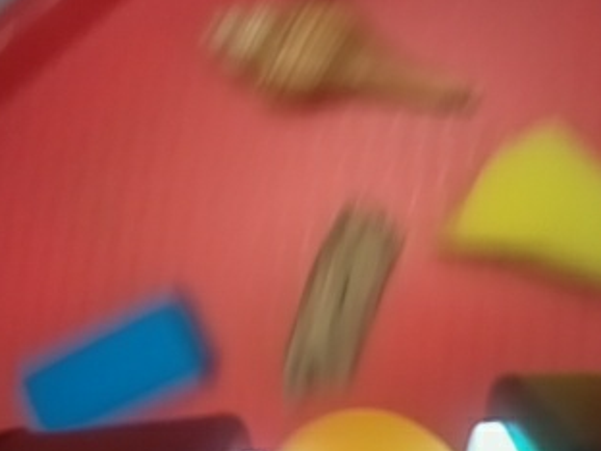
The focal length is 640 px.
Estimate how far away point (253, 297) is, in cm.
20.9
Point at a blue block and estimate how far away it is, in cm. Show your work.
Position in the image: (151, 355)
Opposite edges: (29, 404), (201, 332)
Span in pixels = sqrt((201 - 29)^2 + (404 - 332)^2) = 186 px
Real span: about 6.2 cm
Depth = focal length * real span / span in pixels = 640 * 6.2 / 186 = 21.3 cm
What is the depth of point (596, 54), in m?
0.20
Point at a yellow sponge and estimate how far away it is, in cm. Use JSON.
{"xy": [549, 207], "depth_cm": 17.3}
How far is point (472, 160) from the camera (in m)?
0.20
